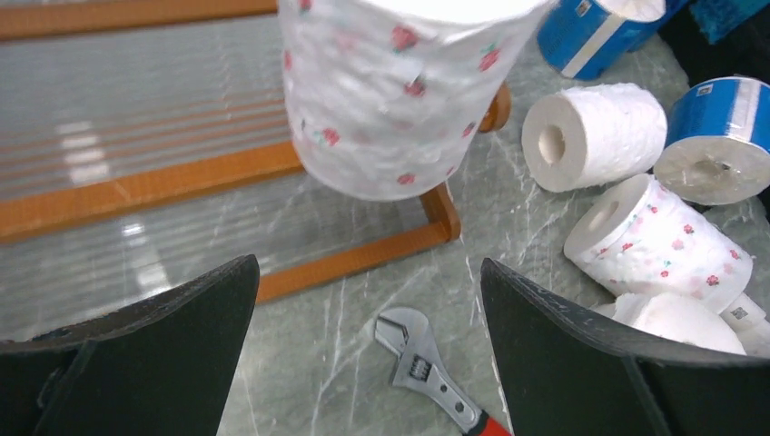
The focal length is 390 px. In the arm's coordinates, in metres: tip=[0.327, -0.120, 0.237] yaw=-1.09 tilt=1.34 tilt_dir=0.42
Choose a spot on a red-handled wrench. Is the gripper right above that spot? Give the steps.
Red-handled wrench: pixel (402, 326)
Spot straight below the gripper: (322, 345)
Gap right in the picture ~ 0.069 m
Gap up in the picture ~ 0.016 m
Picture right, in the arm's axes = (cos(yaw), sin(yaw)) = (cos(-1.09), sin(-1.09)) = (0.462, -0.887)
Picture up, in the arm's axes = (-sin(yaw), cos(yaw)) = (0.887, 0.462)
Move = gap right * picture right + gap up * picture up = 0.069 * (0.462, -0.887) + 0.016 * (0.887, 0.462) = (0.046, -0.054) m
Goal = tip + move = (0.327, -0.120) + (0.046, -0.054) = (0.373, -0.174) m
Length of the move = sqrt(0.046**2 + (-0.054)**2) = 0.071 m
Lined up (within 0.02 m)? 0.071 >= 0.02, so no
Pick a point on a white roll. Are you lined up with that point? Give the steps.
White roll: pixel (595, 127)
Spot straight below the gripper: (322, 345)
Gap right in the picture ~ 0.238 m
Gap up in the picture ~ 0.195 m
Picture right, in the arm's axes = (cos(yaw), sin(yaw)) = (cos(-1.09), sin(-1.09)) = (0.462, -0.887)
Picture up, in the arm's axes = (-sin(yaw), cos(yaw)) = (0.887, 0.462)
Move = gap right * picture right + gap up * picture up = 0.238 * (0.462, -0.887) + 0.195 * (0.887, 0.462) = (0.283, -0.121) m
Goal = tip + move = (0.327, -0.120) + (0.283, -0.121) = (0.610, -0.241) m
Length of the move = sqrt(0.283**2 + (-0.121)**2) = 0.308 m
Lined up (within 0.02 m)? 0.308 >= 0.02, so no
